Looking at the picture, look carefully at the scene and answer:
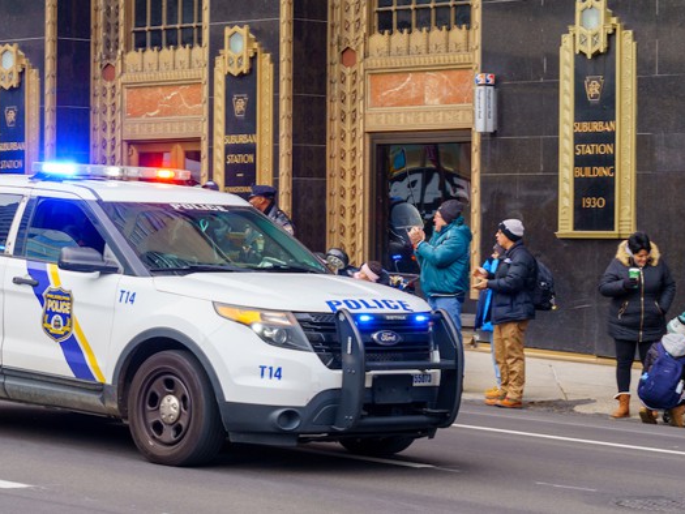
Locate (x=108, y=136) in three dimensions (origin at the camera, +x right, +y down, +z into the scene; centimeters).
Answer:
(-353, -183, 2609)

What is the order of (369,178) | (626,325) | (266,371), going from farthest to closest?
1. (369,178)
2. (626,325)
3. (266,371)

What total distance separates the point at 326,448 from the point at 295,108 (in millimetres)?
11935

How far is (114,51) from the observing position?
26016 mm

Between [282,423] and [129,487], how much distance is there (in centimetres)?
99

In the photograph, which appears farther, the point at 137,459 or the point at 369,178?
the point at 369,178

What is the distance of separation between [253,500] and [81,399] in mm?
1985

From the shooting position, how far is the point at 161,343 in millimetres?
10529

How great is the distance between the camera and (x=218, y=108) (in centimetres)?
2408

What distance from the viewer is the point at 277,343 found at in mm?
10048

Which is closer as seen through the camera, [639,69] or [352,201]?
[639,69]

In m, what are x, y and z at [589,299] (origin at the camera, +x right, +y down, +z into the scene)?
(2.83, 0.49, 19.99)

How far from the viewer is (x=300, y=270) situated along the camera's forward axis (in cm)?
1141

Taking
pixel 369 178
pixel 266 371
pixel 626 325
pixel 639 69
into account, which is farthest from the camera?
pixel 369 178

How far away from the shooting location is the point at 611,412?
1587 cm

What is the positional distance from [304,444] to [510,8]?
392 inches

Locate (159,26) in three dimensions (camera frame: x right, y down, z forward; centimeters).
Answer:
(-268, -338, 2534)

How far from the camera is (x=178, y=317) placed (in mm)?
10315

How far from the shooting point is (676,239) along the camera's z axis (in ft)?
63.2

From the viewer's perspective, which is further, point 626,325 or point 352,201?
point 352,201

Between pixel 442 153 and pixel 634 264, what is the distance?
7025 millimetres

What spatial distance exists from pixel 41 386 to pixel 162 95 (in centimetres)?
1441

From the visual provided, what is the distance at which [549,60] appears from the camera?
20242 mm
